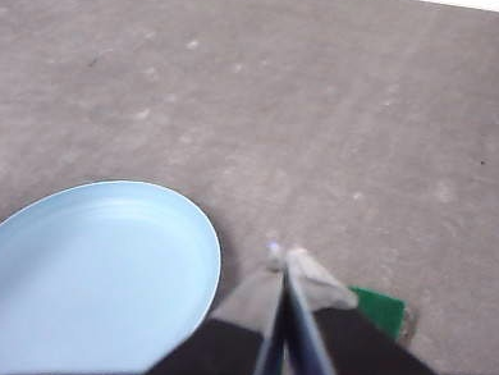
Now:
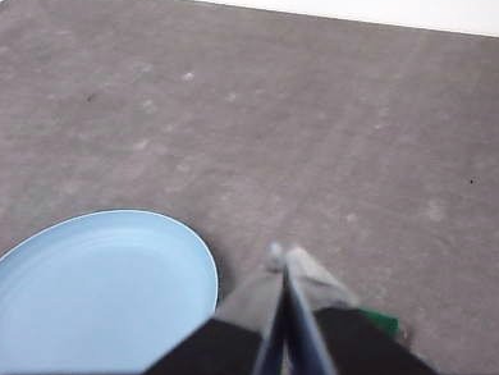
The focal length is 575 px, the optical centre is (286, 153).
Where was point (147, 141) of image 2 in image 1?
[149, 110]
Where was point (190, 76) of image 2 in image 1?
[194, 44]
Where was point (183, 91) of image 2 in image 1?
[187, 60]
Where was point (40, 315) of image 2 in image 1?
[37, 286]
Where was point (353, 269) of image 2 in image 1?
[359, 249]
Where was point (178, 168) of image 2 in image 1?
[181, 139]
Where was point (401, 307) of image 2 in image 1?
[407, 290]
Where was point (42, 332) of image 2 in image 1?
[39, 303]
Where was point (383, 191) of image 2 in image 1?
[391, 170]
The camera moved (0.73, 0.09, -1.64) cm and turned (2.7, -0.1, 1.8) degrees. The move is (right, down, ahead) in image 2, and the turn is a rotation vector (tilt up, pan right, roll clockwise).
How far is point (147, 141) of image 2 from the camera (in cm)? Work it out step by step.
Same point in image 1: (149, 110)
Lens distortion: small
Without the rotation = (149, 110) rotated by (-2.7, 0.1, -1.8) degrees = (150, 141)
Disparity in x = 150 - 147 = 3 px, too small to triangulate
Depth by eye ≈ 64.2 cm
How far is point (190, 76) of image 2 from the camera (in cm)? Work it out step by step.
Same point in image 1: (194, 44)
Lens distortion: small
Without the rotation = (194, 44) rotated by (-2.7, 0.1, -1.8) degrees = (193, 75)
Disparity in x = 193 - 190 = 3 px, too small to triangulate
Depth by eye ≈ 74.4 cm
